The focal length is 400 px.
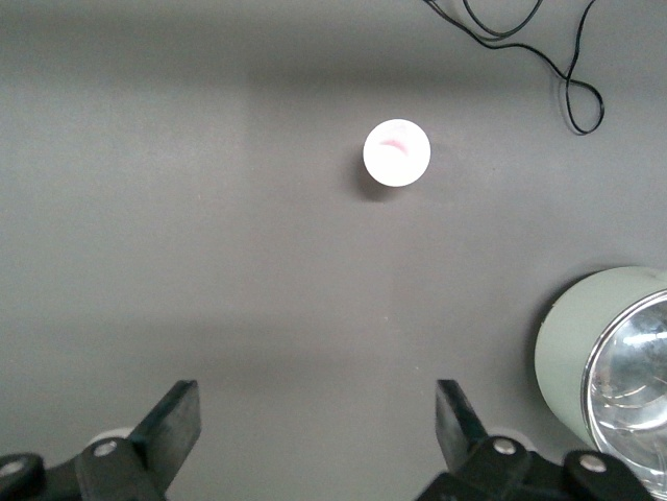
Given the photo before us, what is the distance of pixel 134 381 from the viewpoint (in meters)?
0.583

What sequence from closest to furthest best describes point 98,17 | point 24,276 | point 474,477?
1. point 474,477
2. point 98,17
3. point 24,276

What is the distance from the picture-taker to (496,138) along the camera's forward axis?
1.768 ft

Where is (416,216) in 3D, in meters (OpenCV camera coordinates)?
(0.109, -0.048, 0.552)

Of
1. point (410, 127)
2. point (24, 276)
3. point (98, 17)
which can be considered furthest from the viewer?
point (24, 276)

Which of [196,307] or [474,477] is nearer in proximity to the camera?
[474,477]

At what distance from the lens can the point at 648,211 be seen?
54.5cm

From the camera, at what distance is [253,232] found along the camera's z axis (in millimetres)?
557

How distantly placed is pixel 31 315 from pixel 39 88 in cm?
31.7

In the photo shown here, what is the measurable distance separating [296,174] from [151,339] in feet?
1.030

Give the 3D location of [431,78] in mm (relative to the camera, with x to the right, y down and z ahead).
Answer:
(127, -229, 533)

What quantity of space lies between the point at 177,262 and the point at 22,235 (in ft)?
0.734

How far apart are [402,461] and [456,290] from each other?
0.266 metres

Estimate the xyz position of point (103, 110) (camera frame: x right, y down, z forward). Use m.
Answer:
(-0.316, -0.193, 0.543)

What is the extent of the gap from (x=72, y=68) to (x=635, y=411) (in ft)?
2.881

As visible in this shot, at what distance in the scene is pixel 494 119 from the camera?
21.12 inches

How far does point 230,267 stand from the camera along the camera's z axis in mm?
563

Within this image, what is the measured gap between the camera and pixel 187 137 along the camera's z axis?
1.788 ft

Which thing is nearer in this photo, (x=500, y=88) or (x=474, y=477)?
(x=474, y=477)

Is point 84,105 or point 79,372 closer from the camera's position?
point 84,105

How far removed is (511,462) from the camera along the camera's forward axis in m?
0.098

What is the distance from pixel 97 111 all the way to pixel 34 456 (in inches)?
22.14

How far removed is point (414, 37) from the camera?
20.77 inches
